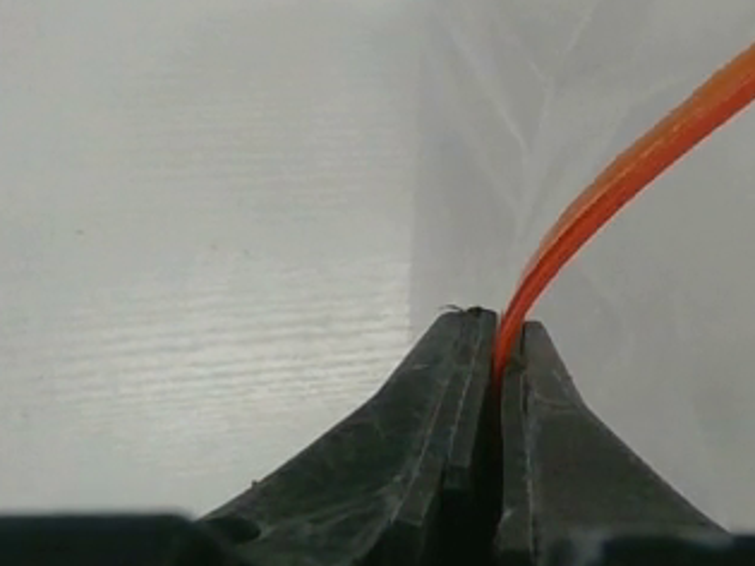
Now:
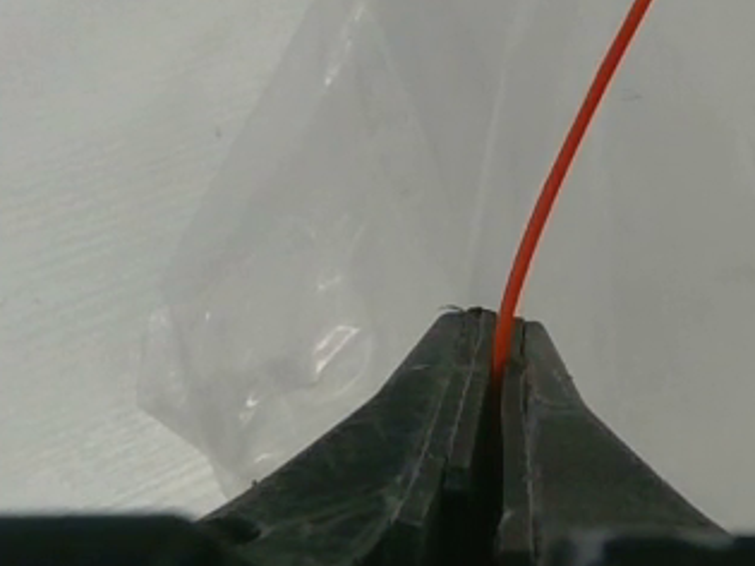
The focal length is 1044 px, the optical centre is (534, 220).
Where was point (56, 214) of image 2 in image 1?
[284, 179]
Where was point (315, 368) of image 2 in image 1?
hidden
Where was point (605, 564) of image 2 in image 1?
on the gripper
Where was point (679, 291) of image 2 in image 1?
out of view
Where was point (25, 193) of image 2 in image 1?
[263, 151]
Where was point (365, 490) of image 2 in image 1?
on the gripper
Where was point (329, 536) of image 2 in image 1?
on the gripper
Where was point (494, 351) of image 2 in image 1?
on the gripper
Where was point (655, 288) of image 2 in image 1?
out of view
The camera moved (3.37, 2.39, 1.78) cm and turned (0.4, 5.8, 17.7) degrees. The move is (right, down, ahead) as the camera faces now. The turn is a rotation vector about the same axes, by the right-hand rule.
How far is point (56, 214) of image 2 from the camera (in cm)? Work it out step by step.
Match in image 1: (284, 179)
Lens distortion: small
Corrected for the turn = (284, 179) rotated by (-0.4, -5.8, -17.7) degrees = (171, 282)
Parallax in x = 171 - 56 = 115 px
Pixels from centre = 171 - 534 = -363 px
Depth = (focal length * move right - pixels from centre * move ahead) / parallax = (1044 * 3.37 - (-363) * 1.78) / 115 = (3518.28 - (-646.14)) / 115 = 4164.42 / 115 = 36.2 cm
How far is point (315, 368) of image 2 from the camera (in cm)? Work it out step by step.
Match in image 1: hidden, so can't triangulate
Depth by eye ≈ 34.8 cm
